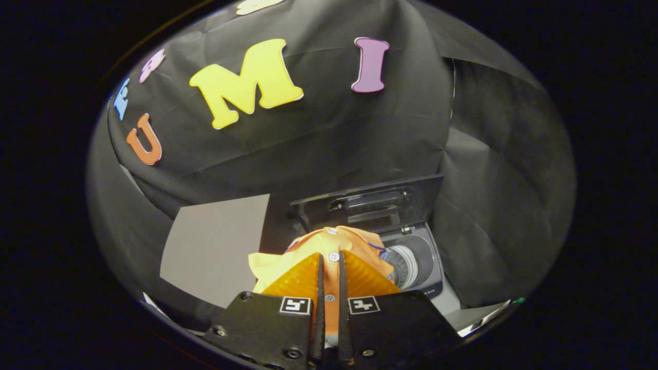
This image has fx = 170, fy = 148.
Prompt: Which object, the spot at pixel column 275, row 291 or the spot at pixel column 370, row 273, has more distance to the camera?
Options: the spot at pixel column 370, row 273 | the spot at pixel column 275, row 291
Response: the spot at pixel column 370, row 273

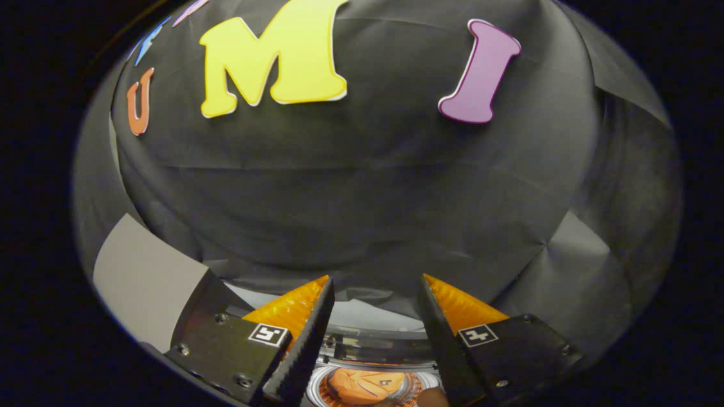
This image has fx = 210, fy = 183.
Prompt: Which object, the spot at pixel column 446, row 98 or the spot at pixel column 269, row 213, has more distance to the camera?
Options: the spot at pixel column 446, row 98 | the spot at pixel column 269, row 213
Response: the spot at pixel column 269, row 213

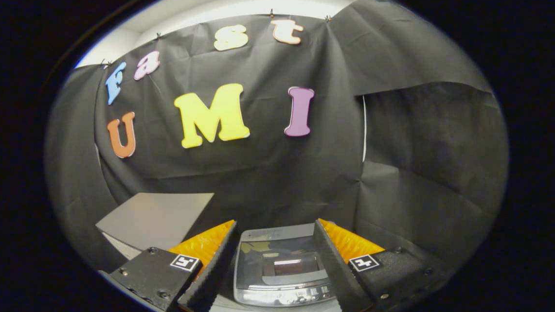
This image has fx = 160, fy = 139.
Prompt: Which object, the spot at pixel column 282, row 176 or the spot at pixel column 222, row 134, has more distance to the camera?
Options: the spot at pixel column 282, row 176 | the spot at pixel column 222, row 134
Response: the spot at pixel column 282, row 176

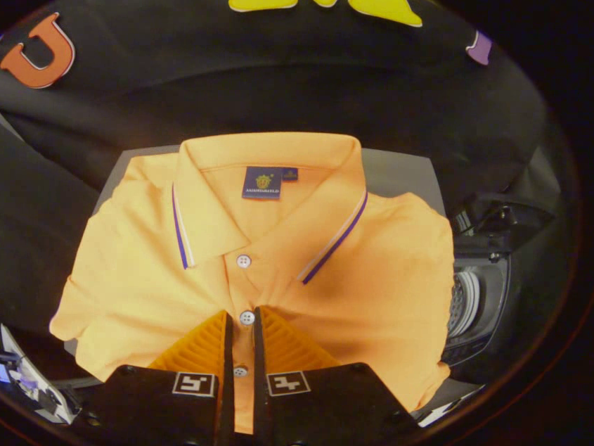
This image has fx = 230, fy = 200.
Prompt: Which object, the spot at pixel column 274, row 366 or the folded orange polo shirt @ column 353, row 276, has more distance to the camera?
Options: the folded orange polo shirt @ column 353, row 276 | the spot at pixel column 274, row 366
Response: the folded orange polo shirt @ column 353, row 276

